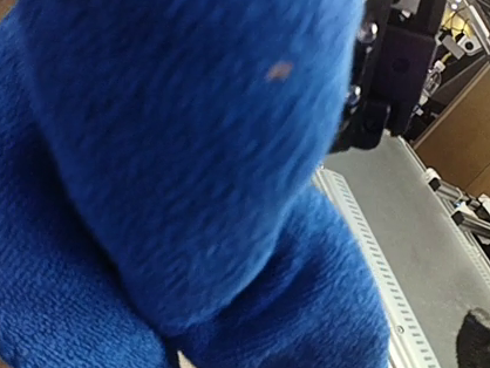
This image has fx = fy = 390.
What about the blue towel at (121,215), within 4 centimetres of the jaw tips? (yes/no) no
